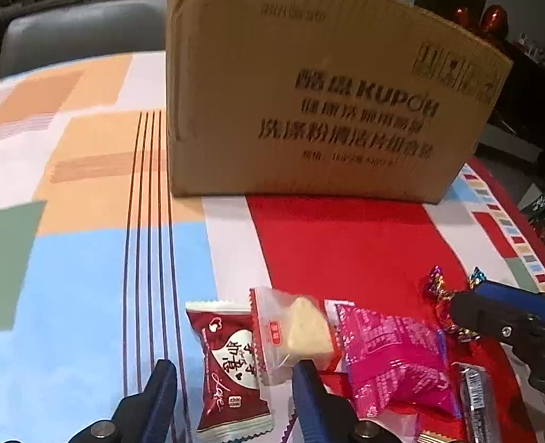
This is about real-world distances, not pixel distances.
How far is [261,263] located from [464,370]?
0.134 metres

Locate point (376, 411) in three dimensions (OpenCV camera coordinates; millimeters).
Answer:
(46, 77, 116)

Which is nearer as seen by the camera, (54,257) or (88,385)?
(88,385)

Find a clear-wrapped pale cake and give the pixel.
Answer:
[294,333]

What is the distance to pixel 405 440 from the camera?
0.381ft

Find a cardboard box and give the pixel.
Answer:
(323, 87)

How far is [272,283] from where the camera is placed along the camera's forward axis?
0.178 meters

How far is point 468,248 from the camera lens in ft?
0.807

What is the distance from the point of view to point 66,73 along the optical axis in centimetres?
39.9

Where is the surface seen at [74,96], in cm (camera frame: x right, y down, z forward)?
(-23.5, -16.8, 33.3)

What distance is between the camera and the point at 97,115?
0.295 metres

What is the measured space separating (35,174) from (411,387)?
0.295m

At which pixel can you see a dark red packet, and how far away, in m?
[229, 380], 0.115 m

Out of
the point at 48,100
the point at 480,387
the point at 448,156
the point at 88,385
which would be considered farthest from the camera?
the point at 48,100

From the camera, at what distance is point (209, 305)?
148 millimetres

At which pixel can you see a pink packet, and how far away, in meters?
[395,362], 0.126 meters

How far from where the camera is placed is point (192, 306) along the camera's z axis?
0.144m

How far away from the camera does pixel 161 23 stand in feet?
1.668

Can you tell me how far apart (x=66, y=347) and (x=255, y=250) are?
118mm

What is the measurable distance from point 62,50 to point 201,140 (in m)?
0.531

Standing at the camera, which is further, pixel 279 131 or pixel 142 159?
pixel 142 159
